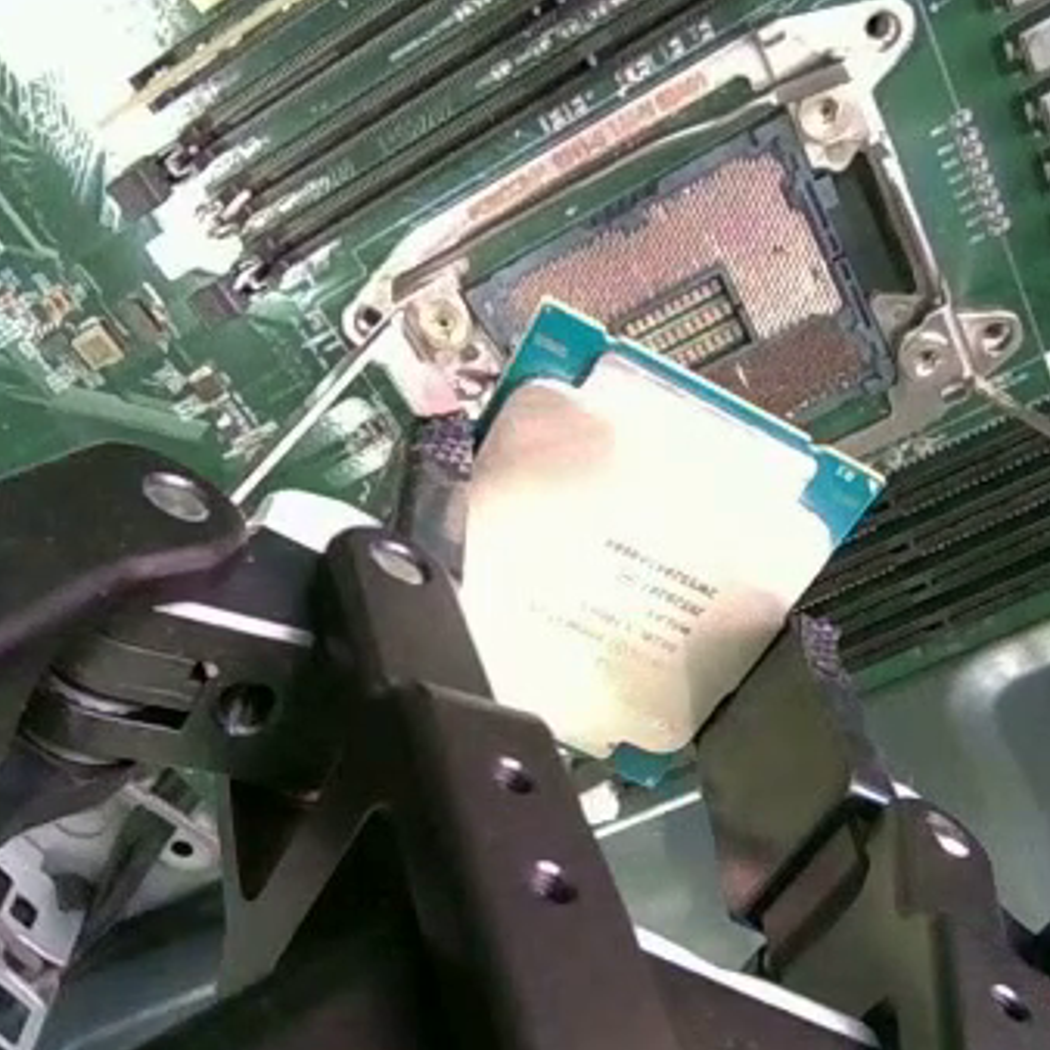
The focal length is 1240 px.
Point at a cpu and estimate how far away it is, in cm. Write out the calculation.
Location: (660, 554)
Endpoints: (472, 471), (775, 636)
Size in the image = √((775 − 472)² + (636 − 471)²) = 345 px
Real size ≈ 4.3 cm
Distance from the camera = focal length × real size ÷ size in the image = 1240 × 4.3 ÷ 345 = 15.5 cm
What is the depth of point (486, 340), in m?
0.212
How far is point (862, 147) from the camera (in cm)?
19.4
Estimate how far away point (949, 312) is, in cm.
20.7
